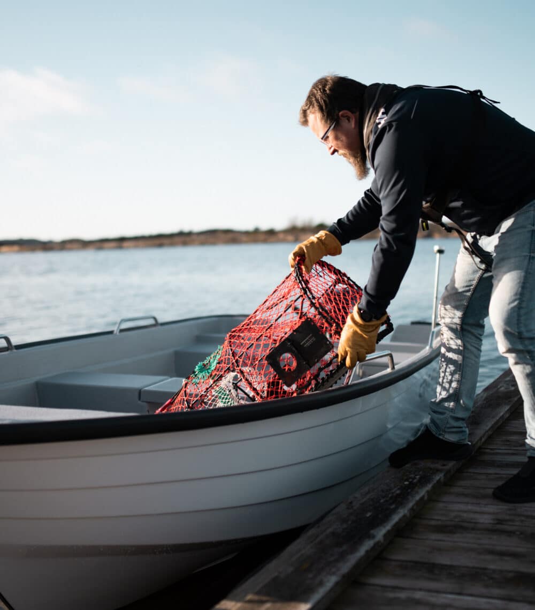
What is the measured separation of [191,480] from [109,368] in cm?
266

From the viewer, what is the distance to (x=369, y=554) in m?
2.32

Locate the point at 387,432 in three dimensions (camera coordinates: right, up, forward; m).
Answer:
(0.71, -0.76, 3.58)

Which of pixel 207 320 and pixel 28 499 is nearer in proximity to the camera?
pixel 28 499

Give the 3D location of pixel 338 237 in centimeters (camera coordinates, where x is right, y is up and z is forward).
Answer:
(39, 37, 333)

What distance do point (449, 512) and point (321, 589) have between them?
3.21ft

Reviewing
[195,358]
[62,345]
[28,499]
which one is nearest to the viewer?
[28,499]

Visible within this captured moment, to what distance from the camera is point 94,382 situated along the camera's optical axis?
4.23 metres

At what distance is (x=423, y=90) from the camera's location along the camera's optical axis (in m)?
2.53

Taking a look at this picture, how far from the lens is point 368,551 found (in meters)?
2.30

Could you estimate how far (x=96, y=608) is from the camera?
289 centimetres

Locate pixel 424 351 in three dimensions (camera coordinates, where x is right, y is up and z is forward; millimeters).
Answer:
(1077, -316, 4121)

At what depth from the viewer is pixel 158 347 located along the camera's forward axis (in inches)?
222

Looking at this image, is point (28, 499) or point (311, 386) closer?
point (28, 499)

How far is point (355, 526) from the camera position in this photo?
2490 mm

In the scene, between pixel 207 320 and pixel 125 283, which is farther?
pixel 125 283

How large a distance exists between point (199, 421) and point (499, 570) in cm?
127

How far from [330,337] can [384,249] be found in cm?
75

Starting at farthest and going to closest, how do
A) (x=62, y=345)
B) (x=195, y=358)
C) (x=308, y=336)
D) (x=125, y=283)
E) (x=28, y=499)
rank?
(x=125, y=283) → (x=195, y=358) → (x=62, y=345) → (x=308, y=336) → (x=28, y=499)

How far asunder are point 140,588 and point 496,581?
1.65 metres

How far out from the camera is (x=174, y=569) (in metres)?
2.86

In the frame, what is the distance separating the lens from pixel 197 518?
2.66 metres

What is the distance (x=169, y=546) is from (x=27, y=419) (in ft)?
2.77
